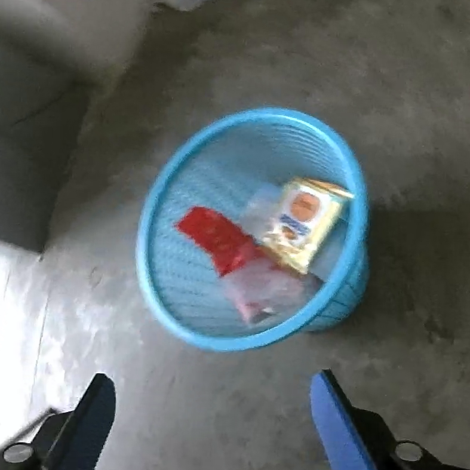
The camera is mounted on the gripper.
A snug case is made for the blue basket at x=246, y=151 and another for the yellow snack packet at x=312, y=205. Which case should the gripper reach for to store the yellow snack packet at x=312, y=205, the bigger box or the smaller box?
The smaller box
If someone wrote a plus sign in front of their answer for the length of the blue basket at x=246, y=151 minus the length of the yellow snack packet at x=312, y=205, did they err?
No
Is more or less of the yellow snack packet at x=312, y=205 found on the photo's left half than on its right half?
Less
